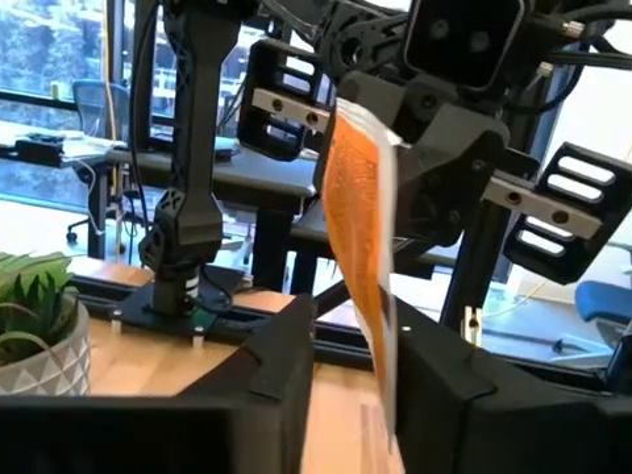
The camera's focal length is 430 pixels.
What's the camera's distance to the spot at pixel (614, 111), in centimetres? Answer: 240.6
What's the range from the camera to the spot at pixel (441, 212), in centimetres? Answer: 19.4
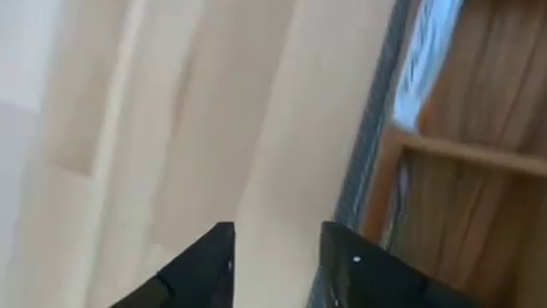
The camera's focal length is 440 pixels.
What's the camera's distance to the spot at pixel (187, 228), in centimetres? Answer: 24.8
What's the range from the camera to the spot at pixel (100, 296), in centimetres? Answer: 25.9
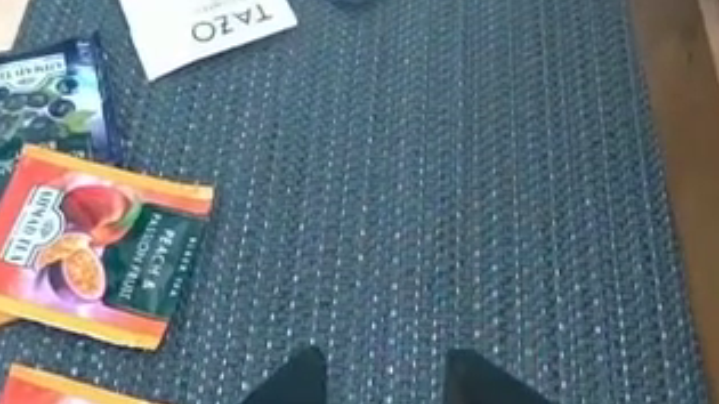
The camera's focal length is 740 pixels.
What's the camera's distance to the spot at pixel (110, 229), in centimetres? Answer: 26.9
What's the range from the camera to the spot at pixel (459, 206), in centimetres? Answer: 28.6
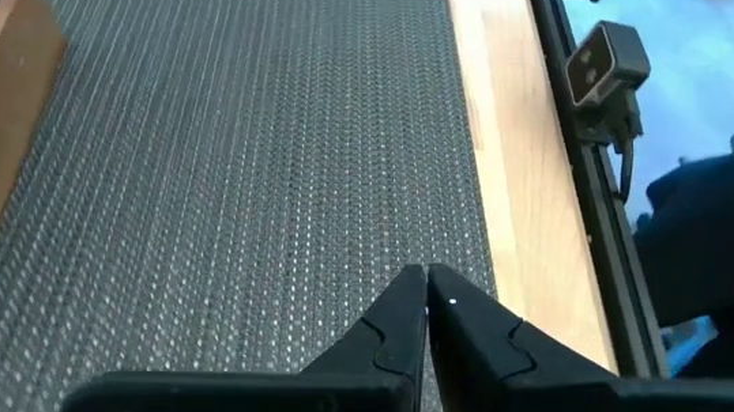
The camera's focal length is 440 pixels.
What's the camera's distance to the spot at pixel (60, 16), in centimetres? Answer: 32.4
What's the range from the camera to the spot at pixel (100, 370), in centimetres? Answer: 21.4
